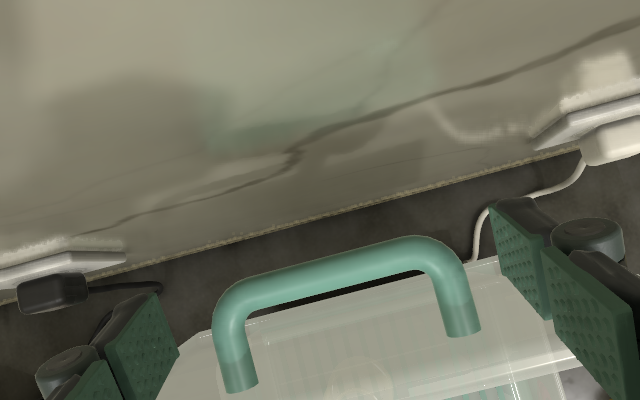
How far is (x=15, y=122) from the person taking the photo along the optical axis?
0.142m

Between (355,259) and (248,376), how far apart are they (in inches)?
2.17

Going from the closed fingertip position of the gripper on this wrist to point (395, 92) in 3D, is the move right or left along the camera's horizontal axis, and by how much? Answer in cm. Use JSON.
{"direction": "right", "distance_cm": 2.6}

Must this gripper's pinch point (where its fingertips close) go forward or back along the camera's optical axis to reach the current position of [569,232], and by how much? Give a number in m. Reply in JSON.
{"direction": "back", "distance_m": 0.035}

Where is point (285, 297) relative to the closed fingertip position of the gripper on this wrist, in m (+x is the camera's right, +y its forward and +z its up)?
(-0.014, 0.022, -0.004)

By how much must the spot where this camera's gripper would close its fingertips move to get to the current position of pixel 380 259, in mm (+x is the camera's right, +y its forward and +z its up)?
(18, 18, 10)

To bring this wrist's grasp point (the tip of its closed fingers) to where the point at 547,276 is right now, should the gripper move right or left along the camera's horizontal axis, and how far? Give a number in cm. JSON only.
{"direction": "right", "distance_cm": 5.2}

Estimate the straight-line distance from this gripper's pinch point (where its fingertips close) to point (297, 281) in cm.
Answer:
2.3

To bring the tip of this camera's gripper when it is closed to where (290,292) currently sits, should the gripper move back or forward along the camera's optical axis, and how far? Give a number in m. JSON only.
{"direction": "forward", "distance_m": 0.021}

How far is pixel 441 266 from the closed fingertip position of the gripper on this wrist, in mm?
42

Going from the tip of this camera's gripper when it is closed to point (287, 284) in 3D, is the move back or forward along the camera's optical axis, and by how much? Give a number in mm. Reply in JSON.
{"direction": "forward", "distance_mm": 20}

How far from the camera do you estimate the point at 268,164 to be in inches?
10.60

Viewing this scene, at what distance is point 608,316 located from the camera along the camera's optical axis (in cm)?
10.3

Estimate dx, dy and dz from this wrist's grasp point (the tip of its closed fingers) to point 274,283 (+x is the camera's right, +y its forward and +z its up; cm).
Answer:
(-1.8, 2.1, 0.1)

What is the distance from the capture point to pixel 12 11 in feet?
0.314

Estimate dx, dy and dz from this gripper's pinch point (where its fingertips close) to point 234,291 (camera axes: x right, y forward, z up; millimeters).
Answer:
(-32, 23, -2)

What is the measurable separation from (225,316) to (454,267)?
8.0cm

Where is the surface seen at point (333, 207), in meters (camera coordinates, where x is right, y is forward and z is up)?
(0.013, 0.533, -0.007)

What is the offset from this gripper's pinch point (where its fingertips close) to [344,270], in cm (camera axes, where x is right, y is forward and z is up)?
(0.6, 1.9, 0.6)
